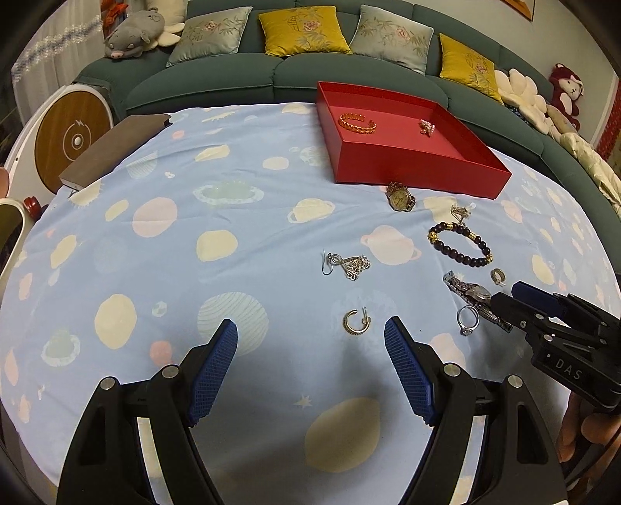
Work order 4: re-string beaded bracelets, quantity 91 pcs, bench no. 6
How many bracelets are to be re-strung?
91 pcs
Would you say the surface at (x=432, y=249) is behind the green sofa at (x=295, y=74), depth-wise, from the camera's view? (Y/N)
N.
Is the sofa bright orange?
No, it's dark green.
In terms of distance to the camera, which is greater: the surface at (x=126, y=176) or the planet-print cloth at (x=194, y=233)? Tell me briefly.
The farther one is the surface at (x=126, y=176).
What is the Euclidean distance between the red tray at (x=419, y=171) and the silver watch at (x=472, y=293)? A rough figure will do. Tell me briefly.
14 centimetres or so.
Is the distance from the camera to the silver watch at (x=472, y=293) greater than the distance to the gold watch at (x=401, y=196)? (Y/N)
N.
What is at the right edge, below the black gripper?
It is part of a person's hand.
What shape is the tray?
Rectangular
